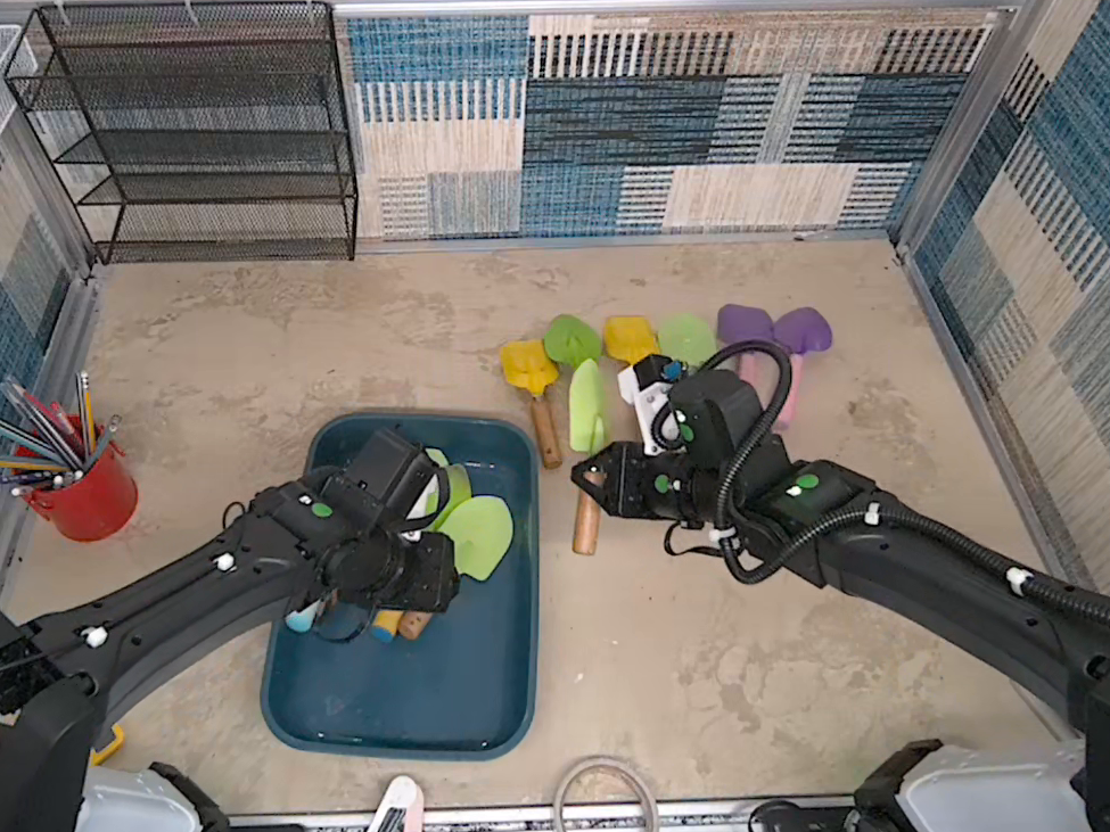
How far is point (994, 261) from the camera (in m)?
1.082
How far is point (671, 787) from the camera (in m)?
0.797
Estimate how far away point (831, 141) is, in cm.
115.4
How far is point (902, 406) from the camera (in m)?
1.051
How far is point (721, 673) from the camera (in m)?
0.860
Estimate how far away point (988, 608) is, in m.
0.497
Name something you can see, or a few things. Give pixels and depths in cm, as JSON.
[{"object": "red pencil cup", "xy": [101, 502], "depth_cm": 97.3}, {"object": "pink white small device", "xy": [396, 831], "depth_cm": 75.8}, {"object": "black wire shelf rack", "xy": [169, 129], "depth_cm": 111.0}]
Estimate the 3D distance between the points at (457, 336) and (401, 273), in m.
0.137
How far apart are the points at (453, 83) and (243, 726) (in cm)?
75.7
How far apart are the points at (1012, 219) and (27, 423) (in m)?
1.146
